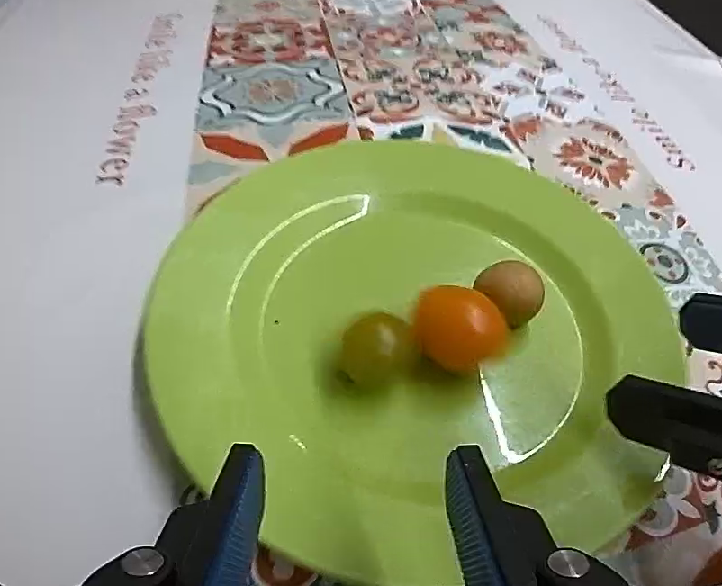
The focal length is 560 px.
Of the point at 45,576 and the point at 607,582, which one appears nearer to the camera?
the point at 607,582

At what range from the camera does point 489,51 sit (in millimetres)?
431

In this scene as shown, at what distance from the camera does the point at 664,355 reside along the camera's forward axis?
20.5cm

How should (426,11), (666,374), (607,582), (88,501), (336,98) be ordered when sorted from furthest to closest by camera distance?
(426,11) → (336,98) → (666,374) → (88,501) → (607,582)

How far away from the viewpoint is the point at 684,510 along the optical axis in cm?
17.8

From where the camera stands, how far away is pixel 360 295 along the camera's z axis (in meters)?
0.232

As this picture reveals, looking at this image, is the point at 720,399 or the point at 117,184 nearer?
the point at 720,399

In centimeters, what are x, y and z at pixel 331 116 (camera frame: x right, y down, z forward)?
(-1.8, -11.1, 33.7)

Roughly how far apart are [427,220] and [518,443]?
0.389 feet

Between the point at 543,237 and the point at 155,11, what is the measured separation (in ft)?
1.449

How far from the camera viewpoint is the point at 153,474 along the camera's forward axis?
0.588 feet

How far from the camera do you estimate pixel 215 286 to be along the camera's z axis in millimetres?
217

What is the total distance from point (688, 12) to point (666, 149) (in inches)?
17.32

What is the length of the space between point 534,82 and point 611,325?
0.253 m

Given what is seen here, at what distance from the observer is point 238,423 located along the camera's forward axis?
0.179 m

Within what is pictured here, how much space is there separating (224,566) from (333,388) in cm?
12.3

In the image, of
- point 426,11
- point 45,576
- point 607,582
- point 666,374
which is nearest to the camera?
point 607,582

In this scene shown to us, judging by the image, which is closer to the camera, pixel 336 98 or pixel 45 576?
pixel 45 576

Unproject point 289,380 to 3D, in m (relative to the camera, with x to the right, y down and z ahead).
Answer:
(-0.027, 0.032, 0.202)

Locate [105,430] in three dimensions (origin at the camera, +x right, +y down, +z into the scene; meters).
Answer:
(-0.096, 0.051, 0.189)

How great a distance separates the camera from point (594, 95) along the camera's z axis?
0.398 metres

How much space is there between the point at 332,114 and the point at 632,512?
0.915 feet

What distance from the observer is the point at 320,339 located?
8.52 inches
